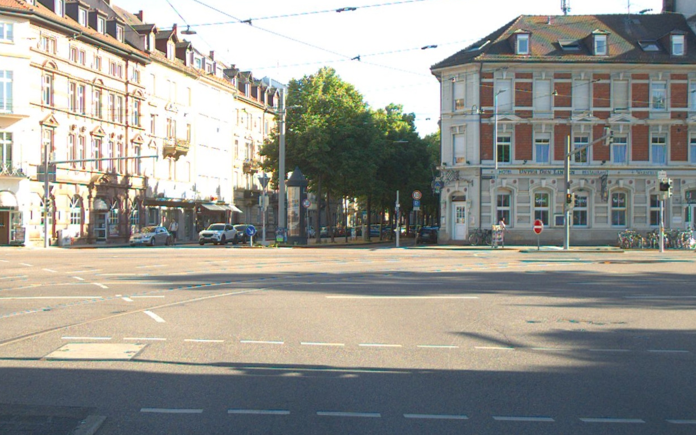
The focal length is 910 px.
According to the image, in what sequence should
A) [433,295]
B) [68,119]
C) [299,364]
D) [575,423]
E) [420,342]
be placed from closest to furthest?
1. [575,423]
2. [299,364]
3. [420,342]
4. [433,295]
5. [68,119]

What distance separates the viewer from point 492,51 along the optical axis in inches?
2328

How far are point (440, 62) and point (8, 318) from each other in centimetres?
5076

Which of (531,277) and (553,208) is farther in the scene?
(553,208)

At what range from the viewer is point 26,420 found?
6379 millimetres

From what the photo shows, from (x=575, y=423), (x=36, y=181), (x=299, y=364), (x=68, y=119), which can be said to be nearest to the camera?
(x=575, y=423)

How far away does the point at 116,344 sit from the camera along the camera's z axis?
10.1 meters

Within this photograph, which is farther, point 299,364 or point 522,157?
point 522,157

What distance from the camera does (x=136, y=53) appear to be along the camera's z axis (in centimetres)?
7306

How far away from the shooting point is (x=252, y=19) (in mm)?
19456

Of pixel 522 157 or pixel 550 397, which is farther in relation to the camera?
pixel 522 157

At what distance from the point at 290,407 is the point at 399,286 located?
1238 centimetres

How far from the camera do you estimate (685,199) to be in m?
59.2

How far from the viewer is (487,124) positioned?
58569 millimetres

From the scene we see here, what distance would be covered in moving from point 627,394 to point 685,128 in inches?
2171

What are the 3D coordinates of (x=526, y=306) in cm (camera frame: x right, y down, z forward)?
(303, 145, 1570)

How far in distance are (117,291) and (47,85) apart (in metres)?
47.2

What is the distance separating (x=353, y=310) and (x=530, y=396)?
6617 mm

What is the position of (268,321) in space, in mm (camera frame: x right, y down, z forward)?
(-1133, 1411, 12880)

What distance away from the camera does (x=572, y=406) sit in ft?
25.2

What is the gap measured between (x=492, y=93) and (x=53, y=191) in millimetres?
30050

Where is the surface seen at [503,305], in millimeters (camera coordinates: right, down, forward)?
(2675, 1437, 15806)

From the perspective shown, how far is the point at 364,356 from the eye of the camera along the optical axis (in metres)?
9.87
